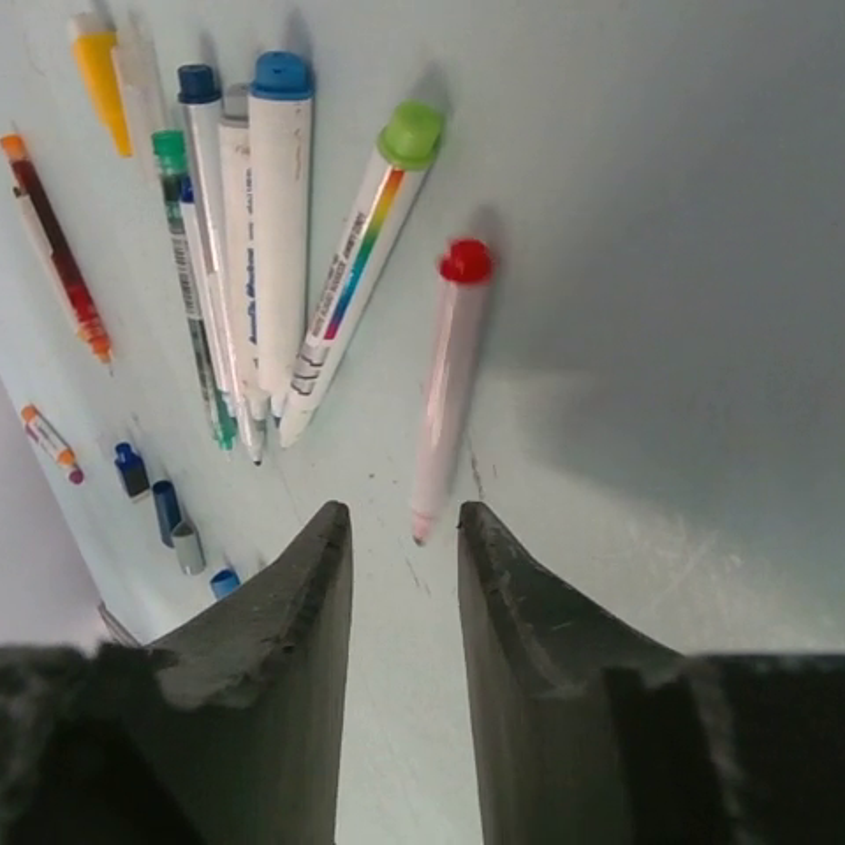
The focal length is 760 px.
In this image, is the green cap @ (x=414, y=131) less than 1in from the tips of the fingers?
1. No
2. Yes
1. No
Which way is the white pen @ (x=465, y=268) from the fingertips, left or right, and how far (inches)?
right by 0.5in
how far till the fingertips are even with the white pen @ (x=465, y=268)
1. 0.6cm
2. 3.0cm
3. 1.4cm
2. 3.0cm
